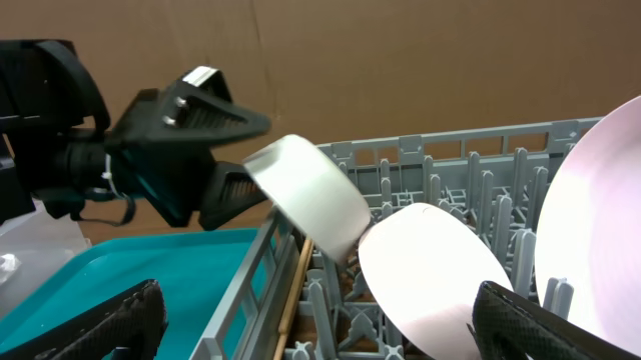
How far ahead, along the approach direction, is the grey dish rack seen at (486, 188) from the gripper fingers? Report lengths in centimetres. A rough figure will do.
26 cm from the fingertips.
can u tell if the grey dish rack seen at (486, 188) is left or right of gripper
Right, judging by the image.
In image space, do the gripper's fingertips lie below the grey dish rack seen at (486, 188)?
Yes.
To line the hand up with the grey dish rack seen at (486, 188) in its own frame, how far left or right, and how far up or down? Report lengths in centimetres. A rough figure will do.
It's 19 cm right and 9 cm down in the gripper's frame.
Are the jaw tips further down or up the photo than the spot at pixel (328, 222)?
The jaw tips are further down in the photo.
